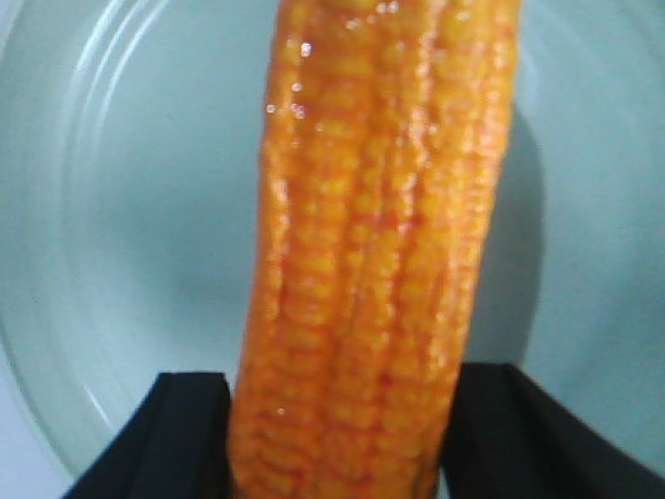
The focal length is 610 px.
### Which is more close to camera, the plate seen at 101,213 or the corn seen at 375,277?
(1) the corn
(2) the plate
(1) the corn

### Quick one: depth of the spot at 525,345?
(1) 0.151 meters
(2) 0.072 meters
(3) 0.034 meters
(1) 0.151 meters

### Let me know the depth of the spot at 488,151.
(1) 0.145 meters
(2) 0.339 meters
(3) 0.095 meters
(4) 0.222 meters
(3) 0.095 meters

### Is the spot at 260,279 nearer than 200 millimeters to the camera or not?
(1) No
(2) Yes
(2) Yes

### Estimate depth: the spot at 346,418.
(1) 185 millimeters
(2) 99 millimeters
(2) 99 millimeters

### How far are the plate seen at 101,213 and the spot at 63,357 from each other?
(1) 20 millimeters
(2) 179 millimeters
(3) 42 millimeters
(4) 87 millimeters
(3) 42 millimeters

